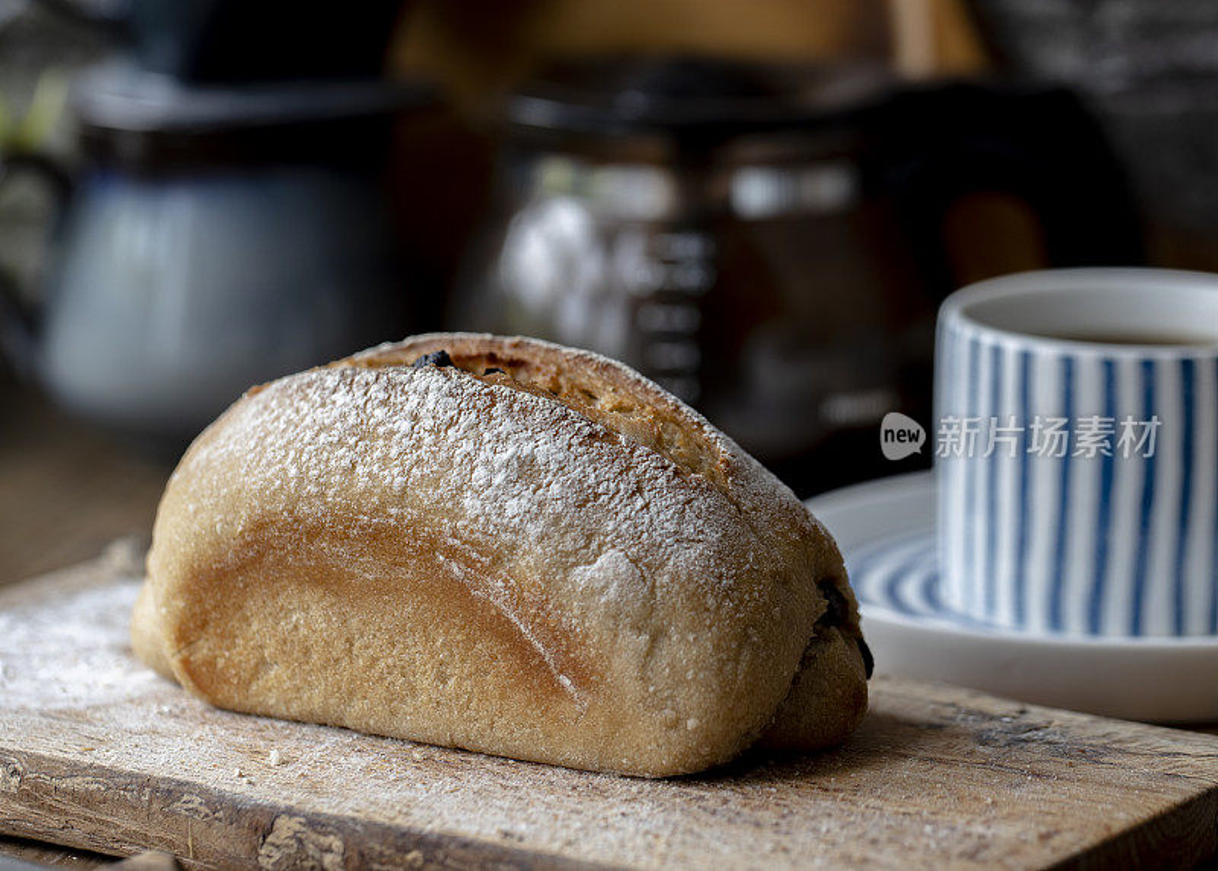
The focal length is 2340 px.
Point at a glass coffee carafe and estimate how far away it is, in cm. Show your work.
Location: (771, 235)
Endpoints: (472, 253), (1130, 216)
Apparent span = √((1130 − 472)² + (253 − 216)²) = 659 px
Real span ≈ 19.8 cm
Depth = focal length × real span ÷ apparent span = 2340 × 19.8 ÷ 659 = 70.3 cm
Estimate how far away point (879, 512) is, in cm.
63.2
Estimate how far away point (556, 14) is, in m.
0.855
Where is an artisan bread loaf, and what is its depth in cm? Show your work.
Location: (498, 565)
Endpoints: (157, 516), (857, 620)
Apparent span = √((857 − 157)² + (620 − 516)²) = 708 px
Real span ≈ 15.5 cm
Depth = focal length × real span ÷ apparent span = 2340 × 15.5 ÷ 708 = 51.2 cm
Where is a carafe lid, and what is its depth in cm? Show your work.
Location: (693, 98)
Endpoints: (507, 101), (888, 92)
Apparent span = √((888 − 507)² + (101 − 92)²) = 381 px
Real span ≈ 11.6 cm
Depth = focal length × real span ÷ apparent span = 2340 × 11.6 ÷ 381 = 71.2 cm
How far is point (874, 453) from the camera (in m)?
0.716
